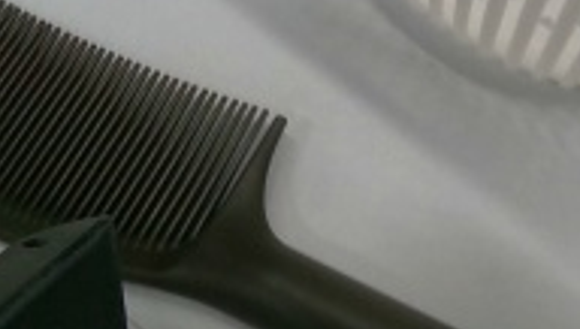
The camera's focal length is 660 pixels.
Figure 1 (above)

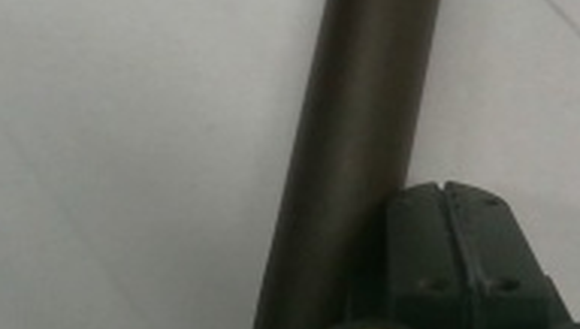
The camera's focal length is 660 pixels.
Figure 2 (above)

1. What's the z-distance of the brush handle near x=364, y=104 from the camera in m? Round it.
About 0.09 meters.
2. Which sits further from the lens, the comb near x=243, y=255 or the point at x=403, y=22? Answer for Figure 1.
The point at x=403, y=22, I'd say.
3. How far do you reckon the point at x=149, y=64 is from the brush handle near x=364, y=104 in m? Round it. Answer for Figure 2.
That's roughly 0.05 meters.
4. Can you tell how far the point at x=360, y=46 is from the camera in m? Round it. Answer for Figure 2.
The point at x=360, y=46 sits about 0.09 meters away.
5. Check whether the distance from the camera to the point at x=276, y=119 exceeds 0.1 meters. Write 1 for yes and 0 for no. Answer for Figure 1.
1
